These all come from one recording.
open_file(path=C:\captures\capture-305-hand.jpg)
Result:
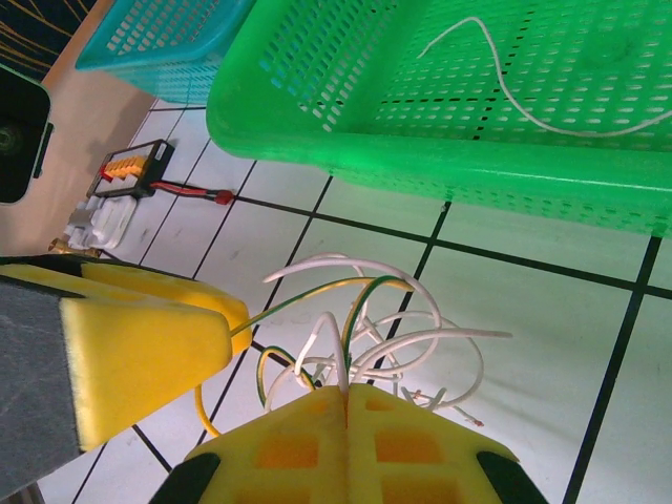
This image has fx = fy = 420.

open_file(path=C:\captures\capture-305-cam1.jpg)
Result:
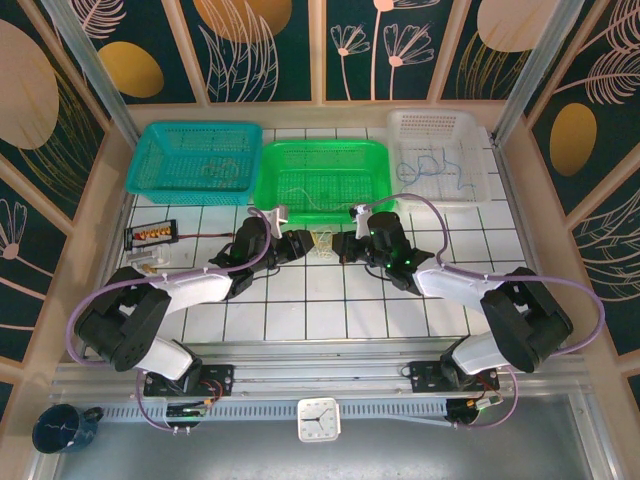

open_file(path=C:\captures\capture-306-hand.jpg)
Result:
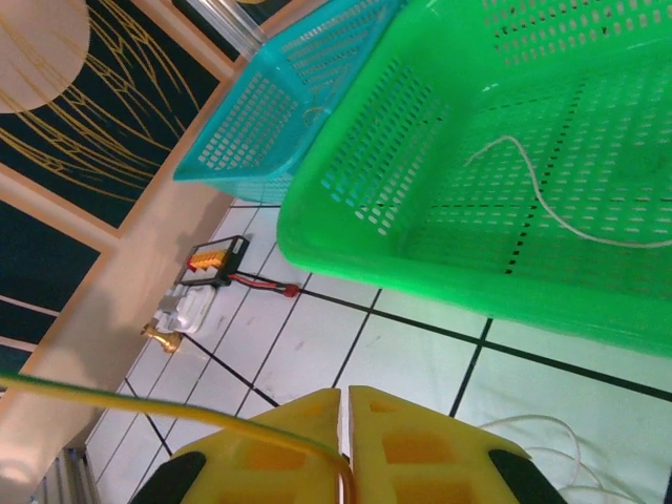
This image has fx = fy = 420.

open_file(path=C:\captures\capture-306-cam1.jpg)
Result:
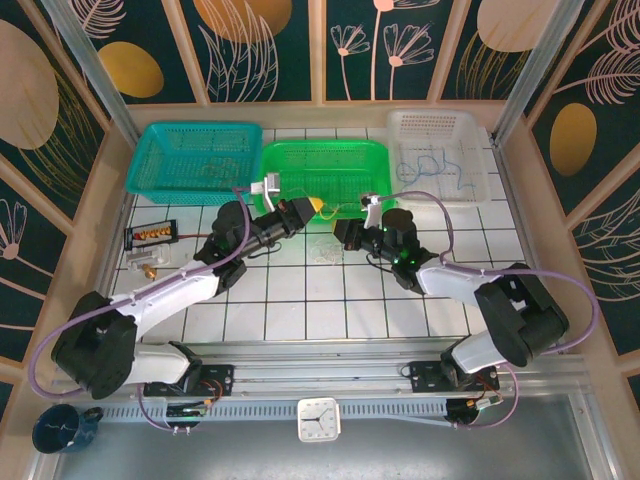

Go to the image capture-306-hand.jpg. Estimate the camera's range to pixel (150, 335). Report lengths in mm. 518 mm
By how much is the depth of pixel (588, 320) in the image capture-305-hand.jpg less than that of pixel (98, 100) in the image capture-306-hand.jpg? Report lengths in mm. 442 mm
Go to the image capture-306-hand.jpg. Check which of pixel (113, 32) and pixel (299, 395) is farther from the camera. pixel (113, 32)
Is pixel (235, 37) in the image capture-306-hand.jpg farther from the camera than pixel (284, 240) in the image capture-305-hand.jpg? yes
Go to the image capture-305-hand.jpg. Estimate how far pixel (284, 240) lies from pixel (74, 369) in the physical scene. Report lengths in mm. 221 mm
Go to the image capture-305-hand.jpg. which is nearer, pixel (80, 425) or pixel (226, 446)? pixel (226, 446)
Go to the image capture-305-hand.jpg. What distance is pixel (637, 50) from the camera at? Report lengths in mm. 208 mm
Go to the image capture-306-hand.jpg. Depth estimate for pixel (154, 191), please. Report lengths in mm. 676 mm
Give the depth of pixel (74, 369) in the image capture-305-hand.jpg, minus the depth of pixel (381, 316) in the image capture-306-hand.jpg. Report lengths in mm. -225 mm
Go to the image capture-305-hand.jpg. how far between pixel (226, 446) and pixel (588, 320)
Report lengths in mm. 167 mm
